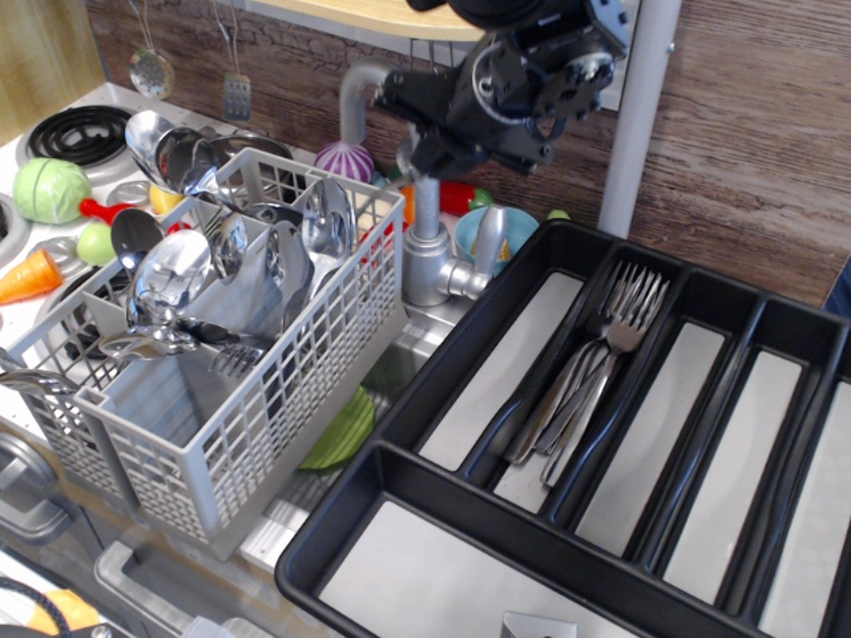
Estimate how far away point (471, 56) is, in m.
0.434
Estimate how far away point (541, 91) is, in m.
0.361
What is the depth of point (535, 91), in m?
0.375
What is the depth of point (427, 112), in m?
0.435
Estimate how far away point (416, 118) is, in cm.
45.4
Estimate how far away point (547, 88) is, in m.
0.355
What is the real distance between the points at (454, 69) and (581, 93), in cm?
10.0
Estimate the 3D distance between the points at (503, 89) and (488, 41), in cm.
4.0
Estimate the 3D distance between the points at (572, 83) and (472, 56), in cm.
9.8
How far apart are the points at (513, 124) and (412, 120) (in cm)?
7.6
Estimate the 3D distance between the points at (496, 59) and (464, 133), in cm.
5.9
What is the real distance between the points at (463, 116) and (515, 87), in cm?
5.1
